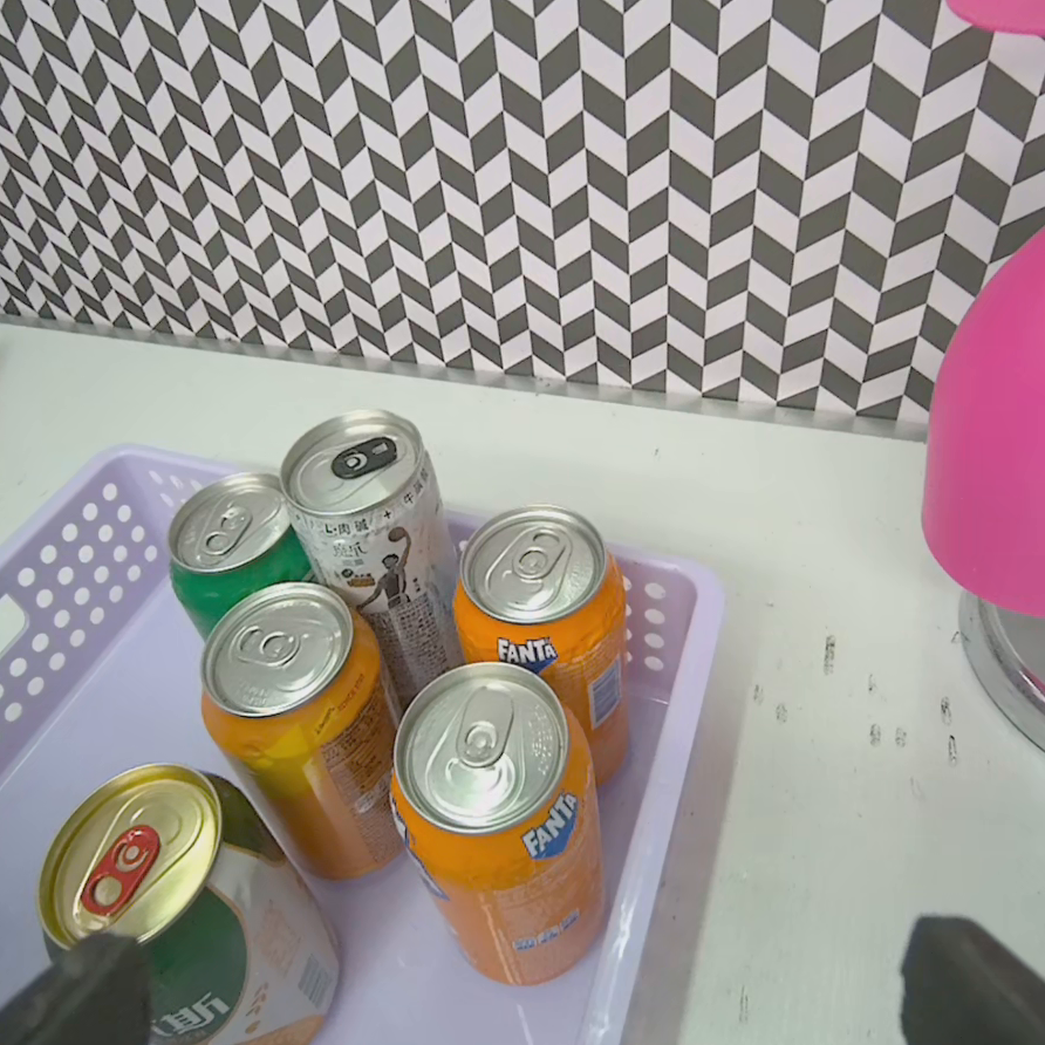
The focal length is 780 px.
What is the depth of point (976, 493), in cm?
24.7
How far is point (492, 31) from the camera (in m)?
0.439
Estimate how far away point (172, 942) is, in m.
0.221
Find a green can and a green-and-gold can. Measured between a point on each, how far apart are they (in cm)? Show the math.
Green can: pixel (233, 546), depth ≈ 31.6 cm
Green-and-gold can: pixel (163, 868), depth ≈ 23.0 cm
Difference across the image ≈ 8.4 cm
Depth difference = 31.6 - 23.0 = 8.6 cm
Straight-line distance = √(difference across the image² + depth difference²) = √(8.4² + 8.6²) = 12.0 cm
